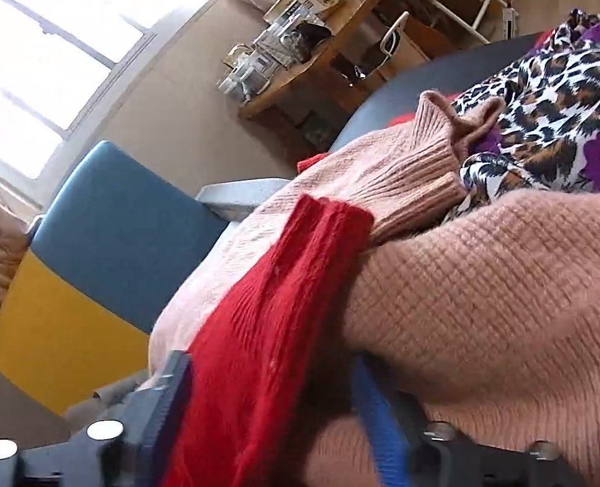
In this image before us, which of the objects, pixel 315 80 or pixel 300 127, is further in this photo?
pixel 300 127

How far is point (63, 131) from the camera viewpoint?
1.009m

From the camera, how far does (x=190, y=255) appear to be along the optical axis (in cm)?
91.7

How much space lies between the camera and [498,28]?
117.8cm

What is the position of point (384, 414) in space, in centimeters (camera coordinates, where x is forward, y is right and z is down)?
(7.9, 2.0, 4.0)

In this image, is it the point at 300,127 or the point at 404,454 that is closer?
the point at 404,454

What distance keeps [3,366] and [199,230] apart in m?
0.713

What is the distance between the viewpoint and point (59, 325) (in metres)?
0.812

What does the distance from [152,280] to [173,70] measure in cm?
74.1

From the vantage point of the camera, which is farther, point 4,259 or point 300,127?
point 300,127

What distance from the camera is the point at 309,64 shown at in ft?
2.792

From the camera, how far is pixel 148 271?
34.81 inches

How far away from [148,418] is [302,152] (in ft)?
4.351

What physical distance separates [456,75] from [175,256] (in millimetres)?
763

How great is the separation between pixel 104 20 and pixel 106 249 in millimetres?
877

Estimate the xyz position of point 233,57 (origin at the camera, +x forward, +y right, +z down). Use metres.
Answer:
(1.153, -0.217, -0.646)

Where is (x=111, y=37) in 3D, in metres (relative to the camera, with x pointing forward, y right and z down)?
(1.050, -0.654, -0.751)

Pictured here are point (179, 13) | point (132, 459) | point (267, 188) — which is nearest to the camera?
point (132, 459)

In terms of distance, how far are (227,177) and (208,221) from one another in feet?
1.145

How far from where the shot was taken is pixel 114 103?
1.068m

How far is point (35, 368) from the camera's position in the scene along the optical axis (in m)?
0.787

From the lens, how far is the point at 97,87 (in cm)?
104.4

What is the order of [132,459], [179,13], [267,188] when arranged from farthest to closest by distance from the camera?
[179,13] → [267,188] → [132,459]
